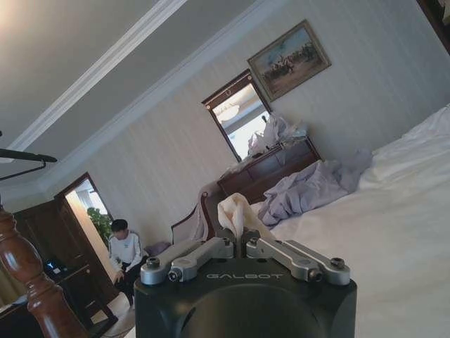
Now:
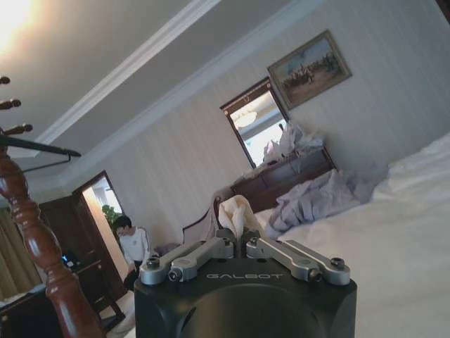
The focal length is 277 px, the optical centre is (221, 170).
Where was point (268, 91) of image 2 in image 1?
[250, 84]
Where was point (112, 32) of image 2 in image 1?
[85, 28]
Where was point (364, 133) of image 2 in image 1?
[346, 121]
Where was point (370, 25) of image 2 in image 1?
[347, 14]
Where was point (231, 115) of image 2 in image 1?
[214, 110]
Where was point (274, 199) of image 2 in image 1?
[261, 193]
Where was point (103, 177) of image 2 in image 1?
[86, 179]
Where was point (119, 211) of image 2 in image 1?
[105, 213]
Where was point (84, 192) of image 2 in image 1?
[67, 196]
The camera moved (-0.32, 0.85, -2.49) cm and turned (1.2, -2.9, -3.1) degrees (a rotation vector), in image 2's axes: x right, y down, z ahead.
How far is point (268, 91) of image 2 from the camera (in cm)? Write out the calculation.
Match in image 1: (250, 84)
Lens distortion: small
Without the rotation = (250, 84) rotated by (-1.2, 2.9, 3.1) degrees = (269, 92)
Parallax in x = 269 - 268 = 1 px, too small to triangulate
Depth by eye ≈ 347.2 cm
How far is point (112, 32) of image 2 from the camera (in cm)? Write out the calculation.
Match in image 1: (85, 28)
Lens distortion: small
Without the rotation = (85, 28) rotated by (-1.2, 2.9, 3.1) degrees = (111, 32)
Parallax in x = 111 - 112 = -1 px, too small to triangulate
Depth by eye ≈ 255.7 cm
